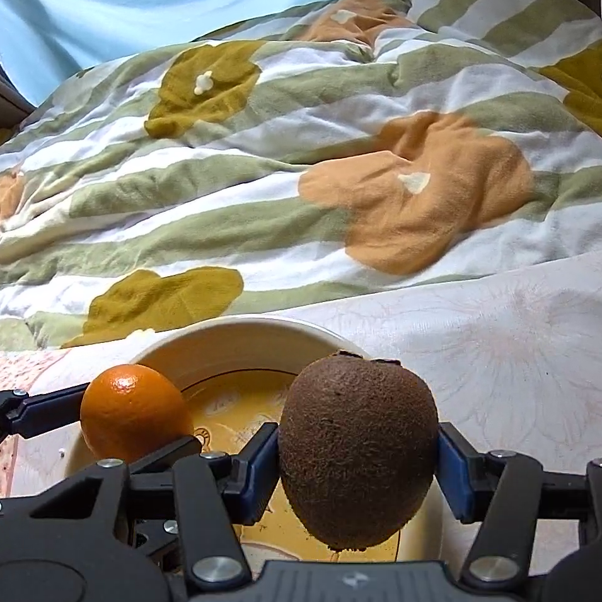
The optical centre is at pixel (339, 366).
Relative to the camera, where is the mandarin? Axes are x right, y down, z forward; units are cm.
(-9.4, 3.8, 18.5)

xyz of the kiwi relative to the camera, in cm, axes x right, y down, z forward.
(0.1, 2.6, 11.7)

